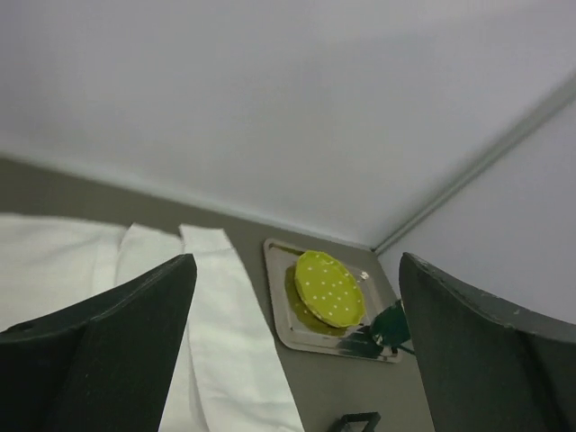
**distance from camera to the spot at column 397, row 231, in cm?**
105.4cm

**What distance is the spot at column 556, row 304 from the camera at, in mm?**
722mm

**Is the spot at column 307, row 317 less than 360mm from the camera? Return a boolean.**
false

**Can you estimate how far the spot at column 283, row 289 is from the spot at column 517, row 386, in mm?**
665mm

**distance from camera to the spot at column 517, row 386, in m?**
0.068m

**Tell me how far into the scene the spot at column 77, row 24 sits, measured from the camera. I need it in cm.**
46.2cm

